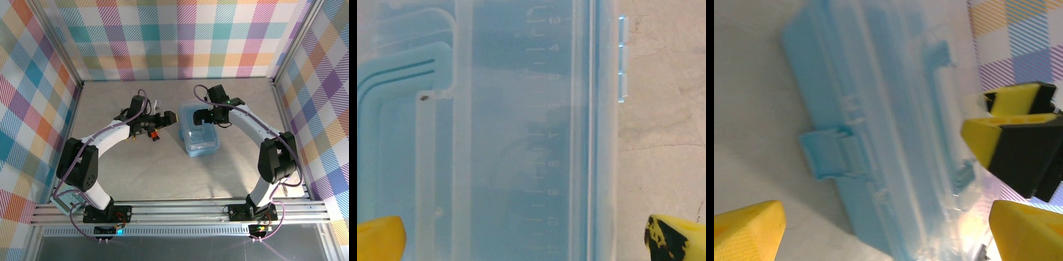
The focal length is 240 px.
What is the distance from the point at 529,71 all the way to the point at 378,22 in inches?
6.46

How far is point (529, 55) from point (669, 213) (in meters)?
0.17

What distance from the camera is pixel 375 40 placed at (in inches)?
9.15

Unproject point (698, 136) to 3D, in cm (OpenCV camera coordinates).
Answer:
(13.2, 0.5, 19.5)

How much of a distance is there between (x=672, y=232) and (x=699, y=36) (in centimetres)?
18.4

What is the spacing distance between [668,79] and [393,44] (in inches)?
9.80

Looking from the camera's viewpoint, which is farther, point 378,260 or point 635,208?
point 635,208

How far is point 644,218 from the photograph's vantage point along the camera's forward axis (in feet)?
0.65

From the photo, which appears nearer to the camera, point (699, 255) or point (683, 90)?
point (699, 255)

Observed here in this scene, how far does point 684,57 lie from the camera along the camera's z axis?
0.20 m

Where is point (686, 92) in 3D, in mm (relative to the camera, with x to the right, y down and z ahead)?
(123, -31, 198)

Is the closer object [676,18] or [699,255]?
[699,255]

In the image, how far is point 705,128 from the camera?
19.5cm

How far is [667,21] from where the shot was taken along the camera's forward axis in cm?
20.2

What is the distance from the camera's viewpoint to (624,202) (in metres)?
0.20

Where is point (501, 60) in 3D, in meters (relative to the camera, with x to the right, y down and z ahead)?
(-0.025, -0.060, 0.206)

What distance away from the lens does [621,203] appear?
0.20 metres

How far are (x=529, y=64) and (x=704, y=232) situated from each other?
0.531ft

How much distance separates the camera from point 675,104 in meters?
0.20

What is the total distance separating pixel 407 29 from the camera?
226mm

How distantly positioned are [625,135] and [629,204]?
0.06 meters
